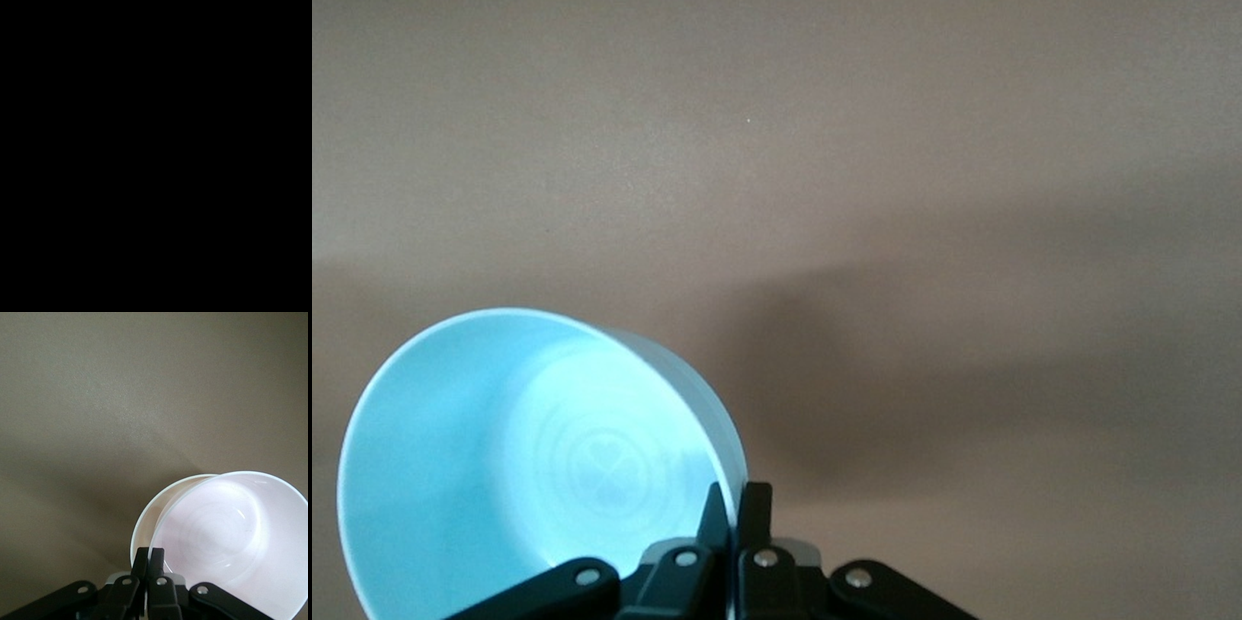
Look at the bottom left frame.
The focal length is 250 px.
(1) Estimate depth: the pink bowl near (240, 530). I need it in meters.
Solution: approx. 0.198 meters
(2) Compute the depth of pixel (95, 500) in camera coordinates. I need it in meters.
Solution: approx. 0.213 meters
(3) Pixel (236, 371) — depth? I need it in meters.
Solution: approx. 0.211 meters
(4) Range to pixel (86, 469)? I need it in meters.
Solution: approx. 0.209 meters
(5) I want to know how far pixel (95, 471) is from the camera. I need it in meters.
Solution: approx. 0.210 meters
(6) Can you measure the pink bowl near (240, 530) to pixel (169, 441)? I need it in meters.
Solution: approx. 0.094 meters
